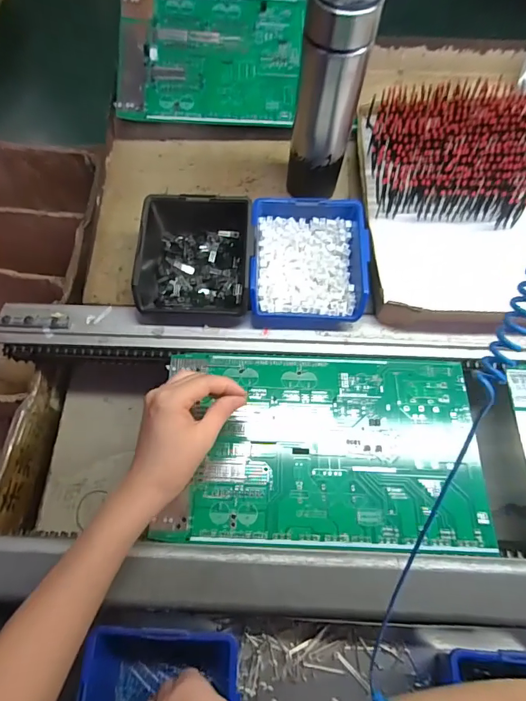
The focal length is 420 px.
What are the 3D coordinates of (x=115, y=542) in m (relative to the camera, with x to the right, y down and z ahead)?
(-0.107, 0.139, 0.302)

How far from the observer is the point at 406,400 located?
1.421 ft

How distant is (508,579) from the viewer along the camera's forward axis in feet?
1.161

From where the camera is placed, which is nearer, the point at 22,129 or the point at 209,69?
the point at 209,69

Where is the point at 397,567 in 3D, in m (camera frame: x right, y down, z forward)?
(0.113, 0.183, 0.358)

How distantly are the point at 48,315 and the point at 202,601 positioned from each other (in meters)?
0.315

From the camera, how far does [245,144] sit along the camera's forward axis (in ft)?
1.806

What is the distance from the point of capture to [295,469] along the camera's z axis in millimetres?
401

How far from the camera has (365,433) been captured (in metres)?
0.418

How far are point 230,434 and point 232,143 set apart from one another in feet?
1.254

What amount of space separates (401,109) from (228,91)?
0.711 ft

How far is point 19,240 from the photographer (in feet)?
1.901

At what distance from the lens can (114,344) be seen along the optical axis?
0.452 metres

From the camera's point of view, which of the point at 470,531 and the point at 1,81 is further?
the point at 1,81

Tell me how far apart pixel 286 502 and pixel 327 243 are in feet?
0.913

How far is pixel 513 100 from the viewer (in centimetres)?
49.9

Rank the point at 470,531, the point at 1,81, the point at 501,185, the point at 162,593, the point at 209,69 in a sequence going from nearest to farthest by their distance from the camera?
1. the point at 162,593
2. the point at 470,531
3. the point at 501,185
4. the point at 209,69
5. the point at 1,81

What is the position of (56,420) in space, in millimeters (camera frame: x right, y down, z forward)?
(-263, 89, 529)

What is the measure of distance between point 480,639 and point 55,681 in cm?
38.5

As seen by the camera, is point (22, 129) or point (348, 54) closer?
point (348, 54)

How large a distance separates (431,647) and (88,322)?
18.00 inches

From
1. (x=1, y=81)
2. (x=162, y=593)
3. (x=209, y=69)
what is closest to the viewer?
(x=162, y=593)

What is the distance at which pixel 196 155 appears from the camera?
0.550 meters
